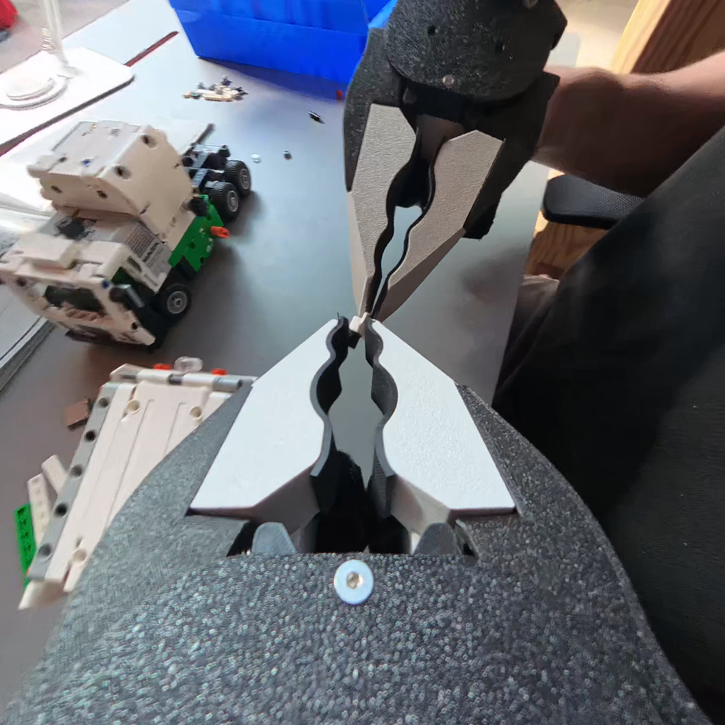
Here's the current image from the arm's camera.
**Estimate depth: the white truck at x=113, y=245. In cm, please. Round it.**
roughly 19cm

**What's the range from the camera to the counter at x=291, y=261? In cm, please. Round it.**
roughly 28cm

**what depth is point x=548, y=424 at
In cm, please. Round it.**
roughly 26cm

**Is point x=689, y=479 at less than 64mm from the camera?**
nope

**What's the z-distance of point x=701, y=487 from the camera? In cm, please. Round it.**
roughly 15cm

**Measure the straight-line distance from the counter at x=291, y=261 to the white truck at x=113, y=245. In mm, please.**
roughly 125mm

